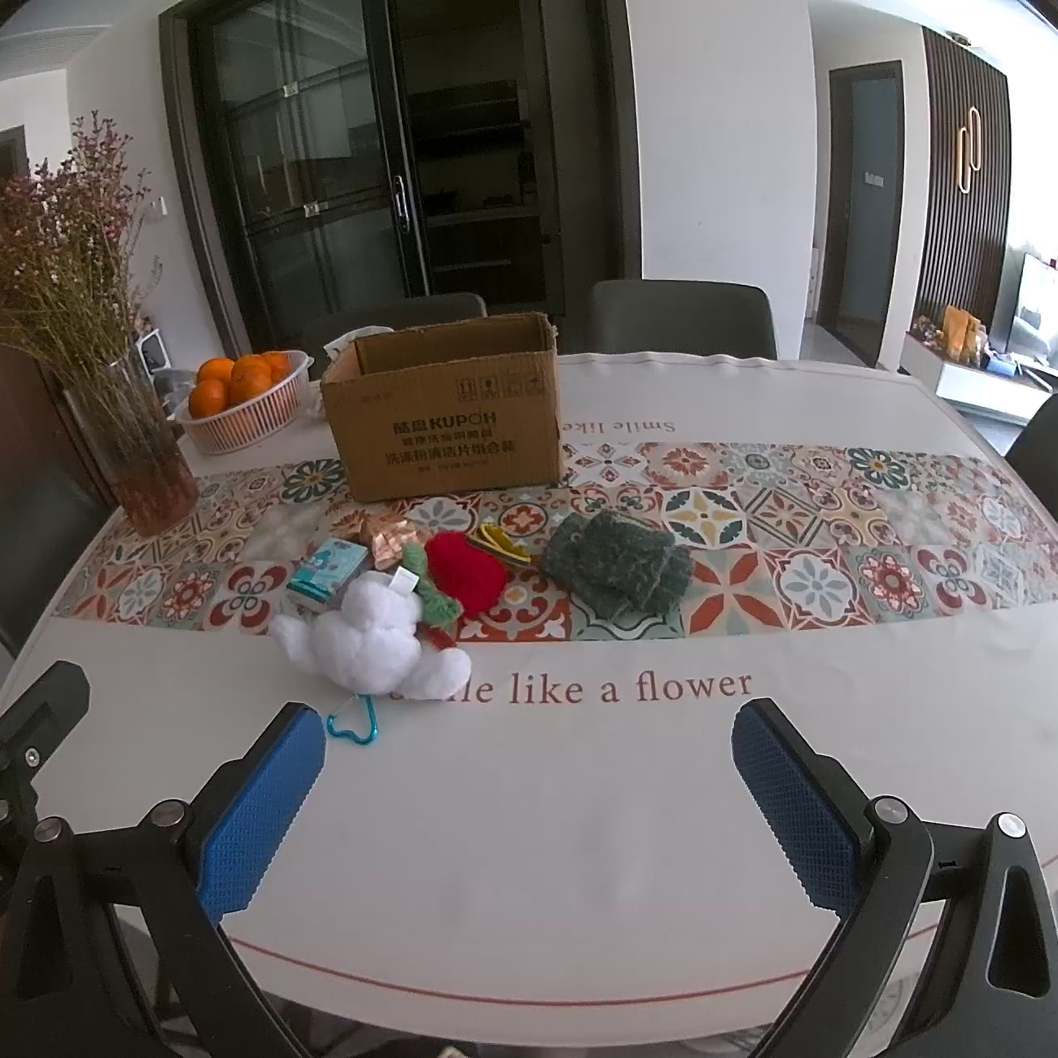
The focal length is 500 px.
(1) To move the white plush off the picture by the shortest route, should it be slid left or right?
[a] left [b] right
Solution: [a]
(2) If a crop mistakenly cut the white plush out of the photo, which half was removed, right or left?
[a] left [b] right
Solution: [a]
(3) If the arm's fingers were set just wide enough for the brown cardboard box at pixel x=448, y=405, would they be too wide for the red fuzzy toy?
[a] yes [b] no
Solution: [a]
